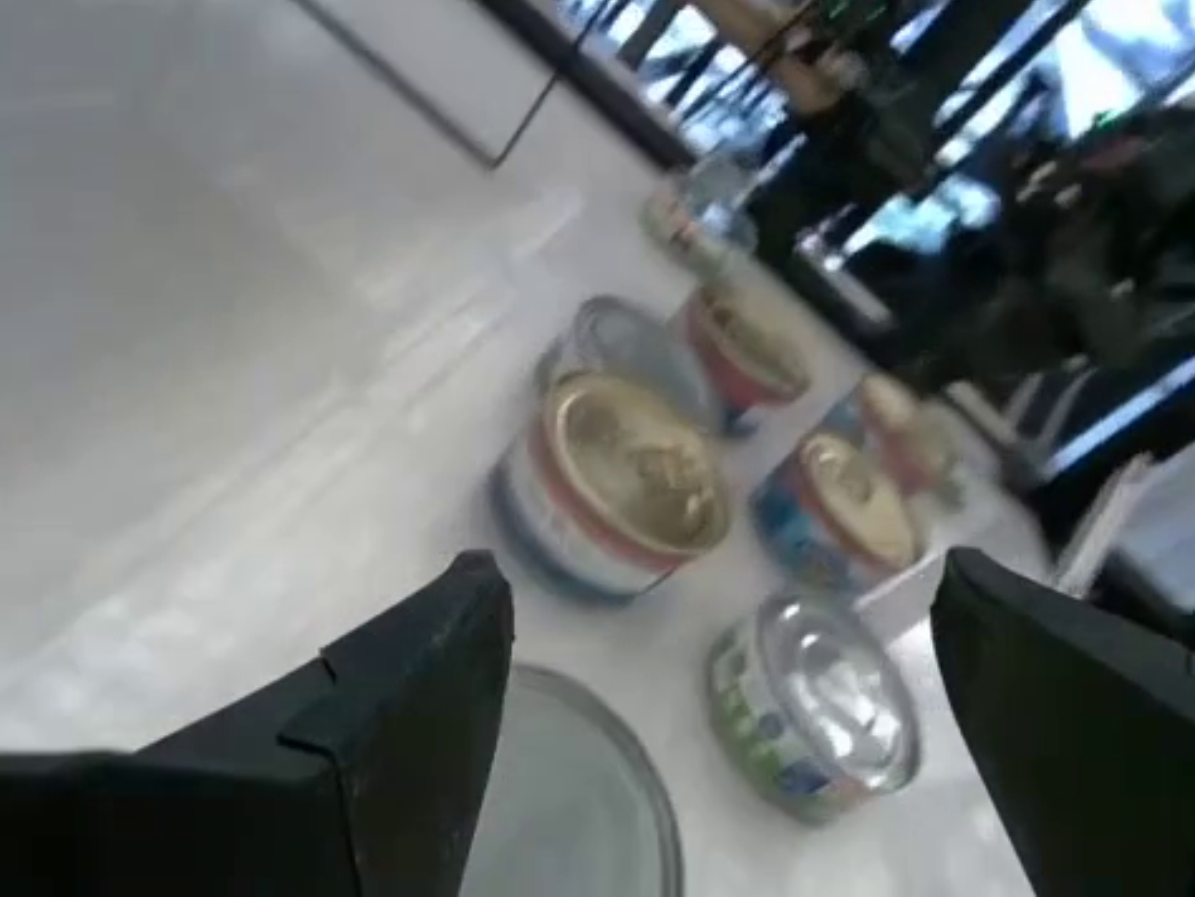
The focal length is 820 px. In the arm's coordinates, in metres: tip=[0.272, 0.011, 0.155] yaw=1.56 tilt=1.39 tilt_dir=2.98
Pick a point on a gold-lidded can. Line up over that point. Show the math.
Gold-lidded can: pixel (613, 490)
Spot straight below the gripper: below the image
Offset right in the image ≈ 0.039 m
Offset up in the image ≈ 0.147 m
Image right, in the arm's axes = (cos(yaw), sin(yaw)) = (cos(1.56), sin(1.56)) = (0.011, 1.000)
Image up, in the arm's axes = (-sin(yaw), cos(yaw)) = (-1.000, 0.011)
Move = offset right × image right + offset up × image up = 0.039 × (0.011, 1.000) + 0.147 × (-1.000, 0.011) = (-0.147, 0.041) m
Goal = tip + move = (0.272, 0.011) + (-0.147, 0.041) = (0.125, 0.052) m
Length of the move = √((-0.147)² + 0.041²) = 0.153 m
Lined up to begin with (within 0.02 m)? 0.153 ≥ 0.02, so no
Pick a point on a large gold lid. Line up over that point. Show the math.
Large gold lid: pixel (747, 328)
Spot straight below the gripper: below the image
Offset right in the image ≈ 0.109 m
Offset up in the image ≈ 0.338 m
Image right, in the arm's axes = (cos(yaw), sin(yaw)) = (cos(1.56), sin(1.56)) = (0.011, 1.000)
Image up, in the arm's axes = (-sin(yaw), cos(yaw)) = (-1.000, 0.011)
Move = offset right × image right + offset up × image up = 0.109 × (0.011, 1.000) + 0.338 × (-1.000, 0.011) = (-0.337, 0.113) m
Goal = tip + move = (0.272, 0.011) + (-0.337, 0.113) = (-0.065, 0.124) m
Length of the move = √((-0.337)² + 0.113²) = 0.355 m
Lined up to begin with (within 0.02 m)? 0.355 ≥ 0.02, so no
